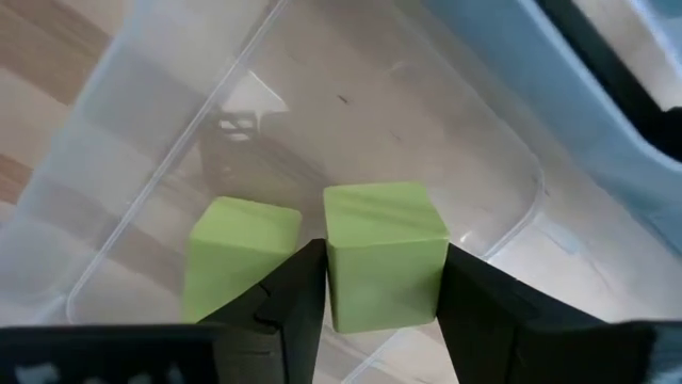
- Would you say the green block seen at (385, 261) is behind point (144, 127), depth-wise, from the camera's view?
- nope
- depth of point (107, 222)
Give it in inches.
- 5.0 inches
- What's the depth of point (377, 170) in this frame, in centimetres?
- 12.6 centimetres
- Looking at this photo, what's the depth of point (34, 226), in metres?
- 0.125 metres
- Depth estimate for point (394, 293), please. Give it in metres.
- 0.091 metres
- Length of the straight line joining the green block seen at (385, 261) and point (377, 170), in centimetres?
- 4.8 centimetres
